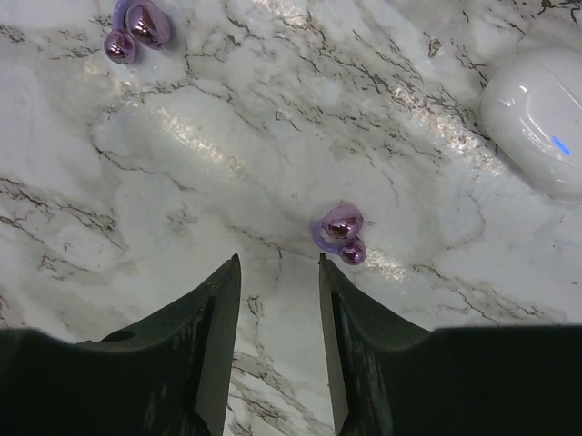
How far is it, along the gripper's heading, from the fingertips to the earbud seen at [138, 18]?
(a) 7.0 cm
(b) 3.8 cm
a
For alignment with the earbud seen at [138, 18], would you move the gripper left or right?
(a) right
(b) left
b
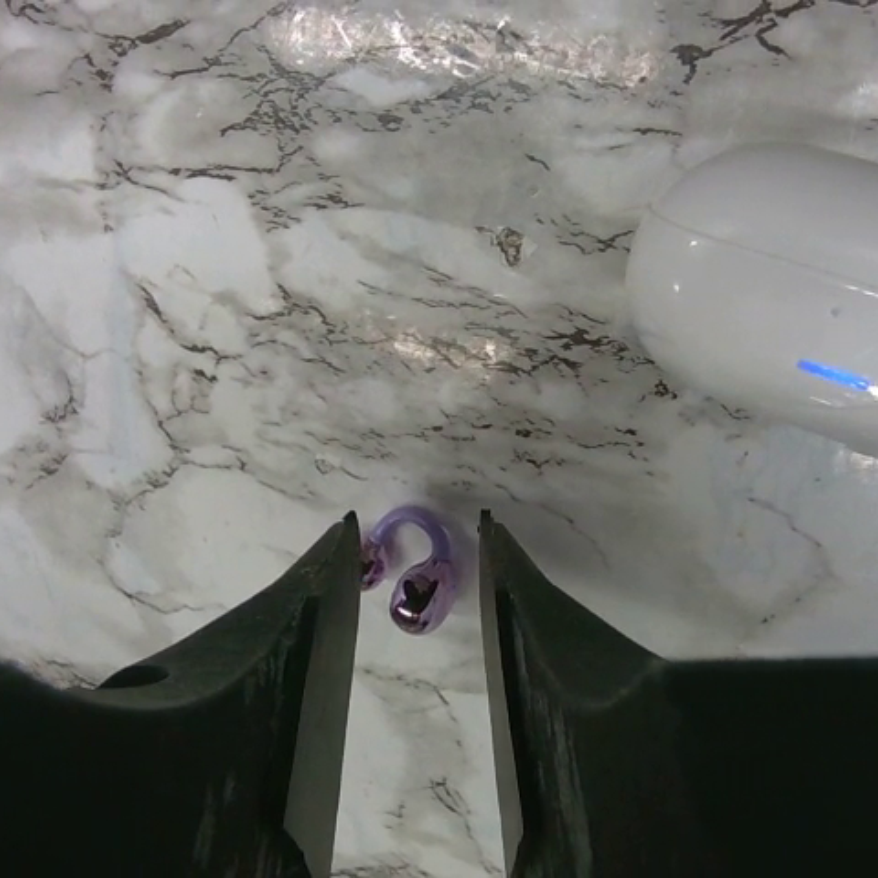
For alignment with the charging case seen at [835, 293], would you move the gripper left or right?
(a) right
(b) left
a
